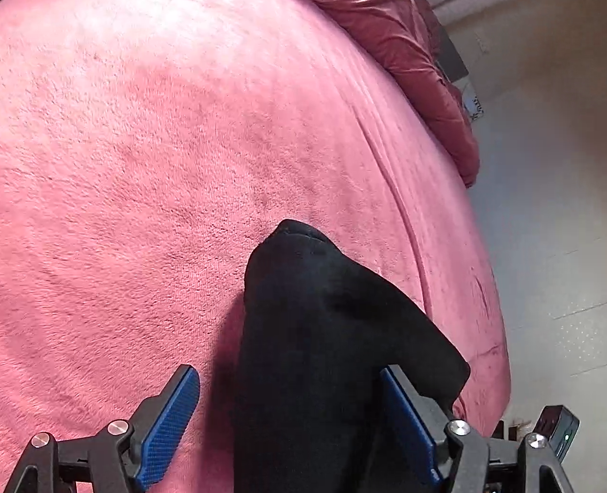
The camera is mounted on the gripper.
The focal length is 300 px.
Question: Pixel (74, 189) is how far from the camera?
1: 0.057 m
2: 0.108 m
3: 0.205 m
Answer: 2

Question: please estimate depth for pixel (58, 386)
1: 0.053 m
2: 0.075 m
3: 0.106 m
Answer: 2

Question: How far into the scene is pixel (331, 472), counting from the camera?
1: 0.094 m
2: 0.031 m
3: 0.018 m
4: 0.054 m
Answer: 1

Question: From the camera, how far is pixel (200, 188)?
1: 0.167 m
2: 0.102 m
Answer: 1

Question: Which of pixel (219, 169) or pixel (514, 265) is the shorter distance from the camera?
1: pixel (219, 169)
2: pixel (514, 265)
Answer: 1

